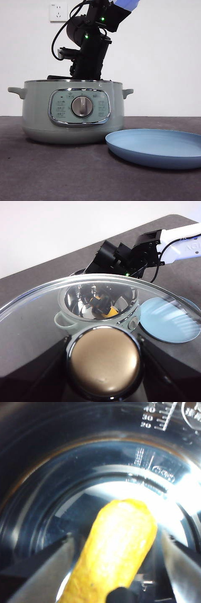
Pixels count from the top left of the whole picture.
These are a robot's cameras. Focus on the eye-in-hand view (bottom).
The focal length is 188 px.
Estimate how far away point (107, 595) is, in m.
0.108
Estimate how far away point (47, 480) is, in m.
0.152
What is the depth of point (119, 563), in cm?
10.9
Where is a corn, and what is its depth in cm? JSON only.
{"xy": [115, 549], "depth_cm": 11.1}
